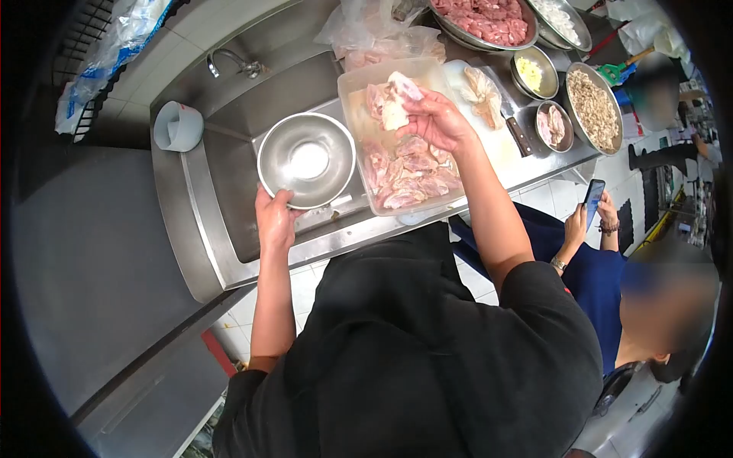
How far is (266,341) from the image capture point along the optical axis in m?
0.352

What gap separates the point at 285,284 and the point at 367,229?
284 millimetres

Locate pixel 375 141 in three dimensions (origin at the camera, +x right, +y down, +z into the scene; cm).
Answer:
(1.2, -18.7, 53.0)

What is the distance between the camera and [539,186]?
1366 millimetres

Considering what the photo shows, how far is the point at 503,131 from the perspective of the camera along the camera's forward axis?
536mm

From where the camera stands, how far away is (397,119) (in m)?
0.360

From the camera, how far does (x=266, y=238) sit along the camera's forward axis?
35.9 centimetres

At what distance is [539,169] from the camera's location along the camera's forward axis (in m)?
0.562

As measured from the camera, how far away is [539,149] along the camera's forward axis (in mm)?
544

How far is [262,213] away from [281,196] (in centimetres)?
4.4

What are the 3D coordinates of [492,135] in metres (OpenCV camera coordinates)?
(0.331, -0.233, 0.547)

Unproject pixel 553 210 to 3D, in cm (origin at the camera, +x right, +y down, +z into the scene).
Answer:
(132.9, -7.4, 131.6)

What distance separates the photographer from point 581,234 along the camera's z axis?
0.408 meters

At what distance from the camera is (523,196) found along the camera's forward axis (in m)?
1.351

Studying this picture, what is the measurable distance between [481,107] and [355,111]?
332mm

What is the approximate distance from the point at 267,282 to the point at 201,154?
0.558m

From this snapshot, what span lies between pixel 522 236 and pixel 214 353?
7.697ft
